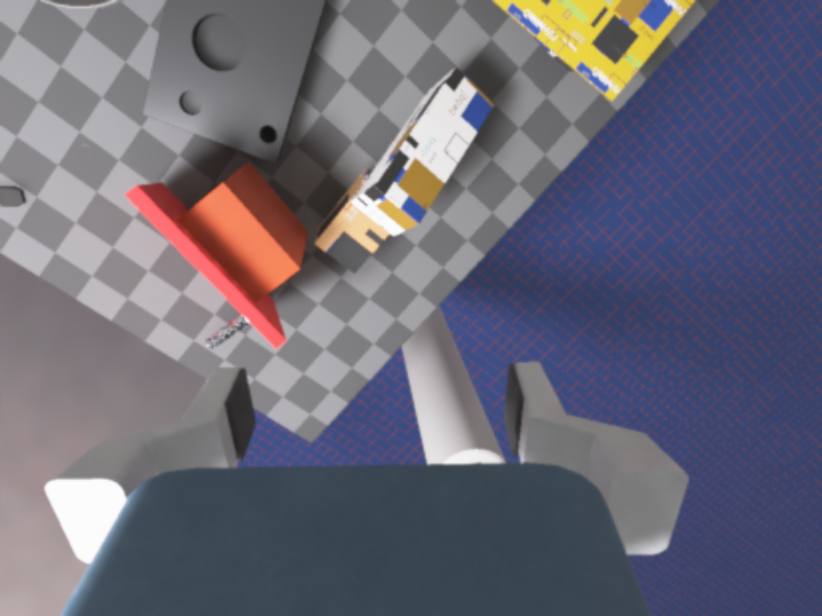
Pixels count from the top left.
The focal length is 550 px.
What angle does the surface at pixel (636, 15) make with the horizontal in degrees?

about 14°

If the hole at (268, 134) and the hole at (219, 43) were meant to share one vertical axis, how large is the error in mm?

about 74 millimeters

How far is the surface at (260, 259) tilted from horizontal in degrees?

about 0°

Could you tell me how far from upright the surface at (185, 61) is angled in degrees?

about 90°

